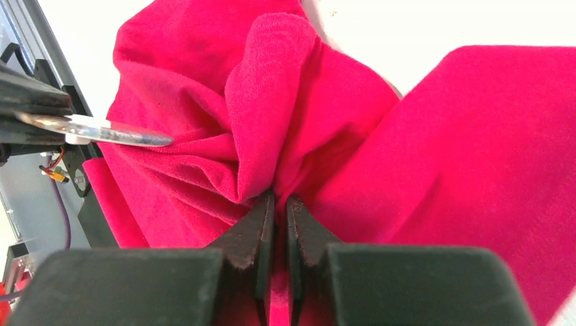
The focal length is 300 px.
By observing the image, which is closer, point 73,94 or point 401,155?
point 401,155

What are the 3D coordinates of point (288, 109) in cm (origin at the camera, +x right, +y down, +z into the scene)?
(0.1, -2.2, 12.5)

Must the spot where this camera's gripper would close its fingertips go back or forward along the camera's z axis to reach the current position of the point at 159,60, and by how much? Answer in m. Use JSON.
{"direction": "forward", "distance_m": 0.035}

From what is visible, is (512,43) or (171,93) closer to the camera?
(512,43)

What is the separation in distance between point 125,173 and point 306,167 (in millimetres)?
262

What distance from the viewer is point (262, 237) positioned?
0.286ft

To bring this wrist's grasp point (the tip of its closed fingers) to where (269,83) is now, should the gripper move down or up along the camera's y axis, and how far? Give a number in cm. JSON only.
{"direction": "up", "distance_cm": 5.0}

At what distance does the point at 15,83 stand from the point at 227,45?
11.4cm

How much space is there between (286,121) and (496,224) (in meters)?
0.099

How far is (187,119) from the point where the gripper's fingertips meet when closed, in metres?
0.063

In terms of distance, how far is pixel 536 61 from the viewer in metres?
0.108

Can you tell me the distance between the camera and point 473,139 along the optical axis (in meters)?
0.120

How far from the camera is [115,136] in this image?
8.4 centimetres

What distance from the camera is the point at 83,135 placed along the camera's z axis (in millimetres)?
77

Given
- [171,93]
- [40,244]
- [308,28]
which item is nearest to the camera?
[308,28]

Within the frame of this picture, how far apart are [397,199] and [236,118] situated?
0.077m

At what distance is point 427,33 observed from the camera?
0.437ft

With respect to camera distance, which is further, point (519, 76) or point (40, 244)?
point (40, 244)

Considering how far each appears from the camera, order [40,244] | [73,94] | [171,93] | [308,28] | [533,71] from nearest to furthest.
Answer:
[533,71] < [308,28] < [171,93] < [73,94] < [40,244]

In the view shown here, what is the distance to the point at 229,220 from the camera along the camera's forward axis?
135 millimetres

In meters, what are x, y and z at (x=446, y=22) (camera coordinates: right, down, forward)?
(0.071, -0.061, 0.128)

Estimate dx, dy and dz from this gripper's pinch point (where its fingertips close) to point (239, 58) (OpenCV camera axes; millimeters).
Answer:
(-24, -78, 19)

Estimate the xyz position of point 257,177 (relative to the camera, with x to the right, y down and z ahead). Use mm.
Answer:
(-11, 6, 118)

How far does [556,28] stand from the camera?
10.8cm

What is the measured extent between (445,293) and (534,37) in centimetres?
13.0

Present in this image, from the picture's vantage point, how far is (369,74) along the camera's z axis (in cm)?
13.9

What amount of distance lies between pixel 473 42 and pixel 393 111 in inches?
1.71
